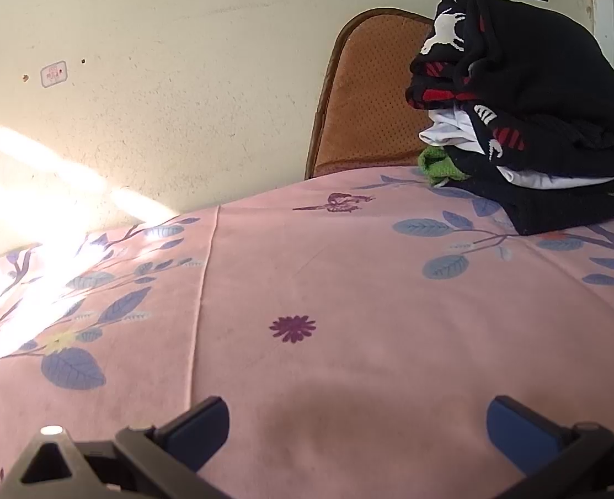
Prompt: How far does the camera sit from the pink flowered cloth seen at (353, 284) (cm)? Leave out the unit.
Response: 26.8

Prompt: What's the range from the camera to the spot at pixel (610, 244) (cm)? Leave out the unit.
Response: 26.7

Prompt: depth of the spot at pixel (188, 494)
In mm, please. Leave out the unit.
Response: 67

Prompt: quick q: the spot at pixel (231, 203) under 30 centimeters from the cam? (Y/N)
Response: N

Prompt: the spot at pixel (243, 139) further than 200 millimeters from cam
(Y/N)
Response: Y

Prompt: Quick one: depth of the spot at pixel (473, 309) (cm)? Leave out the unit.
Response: 22.2

